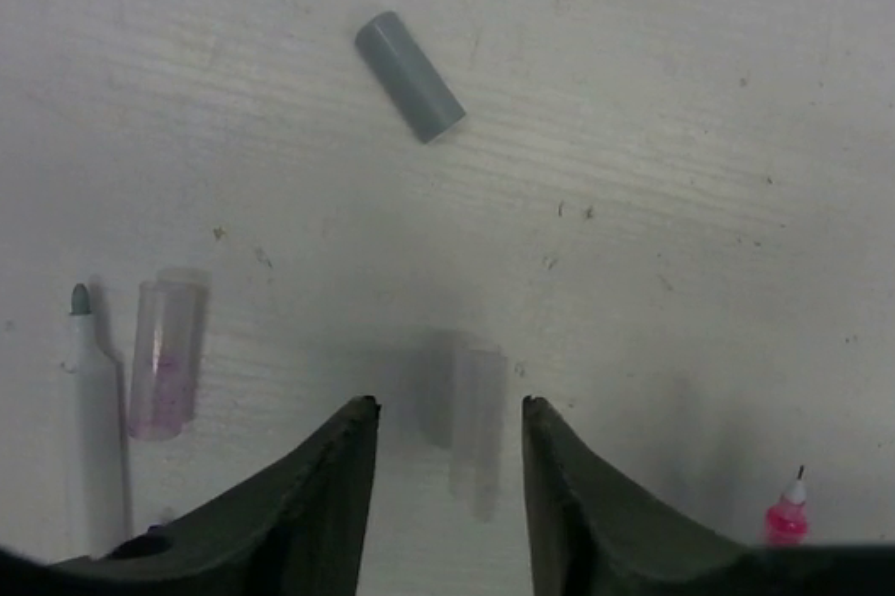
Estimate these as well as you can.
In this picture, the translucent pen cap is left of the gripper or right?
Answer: left
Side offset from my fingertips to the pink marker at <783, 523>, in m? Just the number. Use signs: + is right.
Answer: 0.07
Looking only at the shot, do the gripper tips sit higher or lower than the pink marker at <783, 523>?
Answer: higher
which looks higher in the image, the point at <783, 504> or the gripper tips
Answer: the gripper tips
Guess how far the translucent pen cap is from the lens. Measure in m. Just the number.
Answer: 0.17
